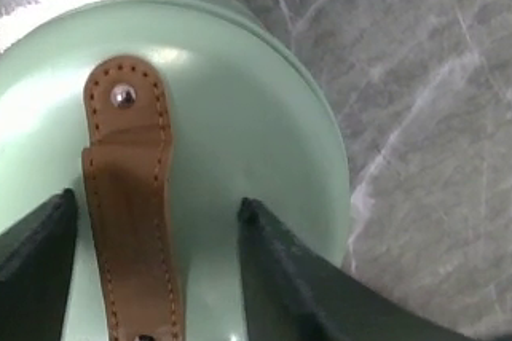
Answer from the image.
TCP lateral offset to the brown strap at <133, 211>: 0.5 centimetres left
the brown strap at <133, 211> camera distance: 14.2 centimetres
